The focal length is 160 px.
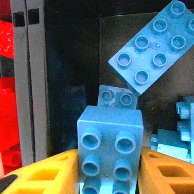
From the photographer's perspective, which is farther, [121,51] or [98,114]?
[121,51]

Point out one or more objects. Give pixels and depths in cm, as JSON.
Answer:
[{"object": "held brick", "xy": [111, 153], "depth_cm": 8.0}]

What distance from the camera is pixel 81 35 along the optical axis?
0.110m

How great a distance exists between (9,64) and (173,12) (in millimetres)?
170

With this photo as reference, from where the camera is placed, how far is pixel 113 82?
0.141 metres

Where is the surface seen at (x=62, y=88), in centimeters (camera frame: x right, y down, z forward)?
(-1.9, -0.5, 9.1)

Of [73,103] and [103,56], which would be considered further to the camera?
[103,56]

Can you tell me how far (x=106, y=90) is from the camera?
12.3cm

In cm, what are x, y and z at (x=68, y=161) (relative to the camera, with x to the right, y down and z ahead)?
(-1.3, 3.0, 7.5)

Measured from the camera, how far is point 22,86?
84 millimetres

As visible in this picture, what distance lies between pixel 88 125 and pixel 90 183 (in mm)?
33

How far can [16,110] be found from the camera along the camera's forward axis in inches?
5.06

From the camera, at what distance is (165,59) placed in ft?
0.318

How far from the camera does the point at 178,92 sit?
0.416 ft

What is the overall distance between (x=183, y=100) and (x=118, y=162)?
0.075 m

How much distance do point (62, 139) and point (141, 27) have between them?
105 mm

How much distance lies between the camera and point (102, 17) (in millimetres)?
136

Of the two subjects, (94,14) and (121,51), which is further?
(94,14)
